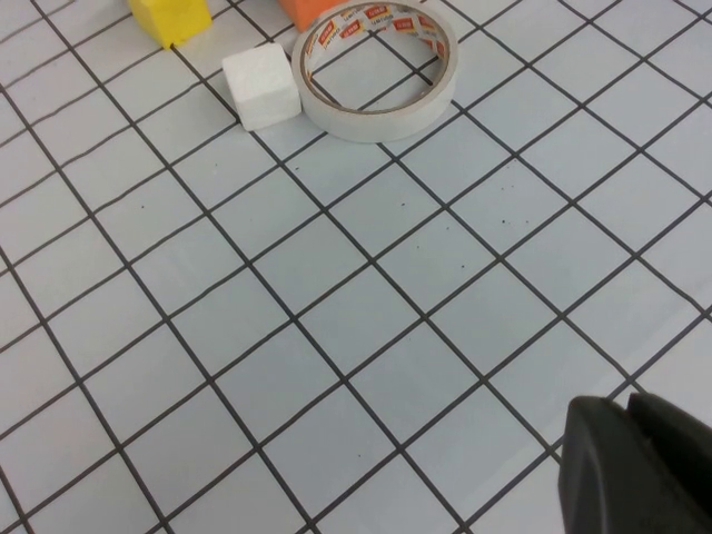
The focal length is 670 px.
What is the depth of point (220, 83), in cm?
40.2
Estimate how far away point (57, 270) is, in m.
0.356
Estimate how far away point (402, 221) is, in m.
0.347
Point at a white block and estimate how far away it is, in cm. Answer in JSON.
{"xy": [258, 72], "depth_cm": 36.3}
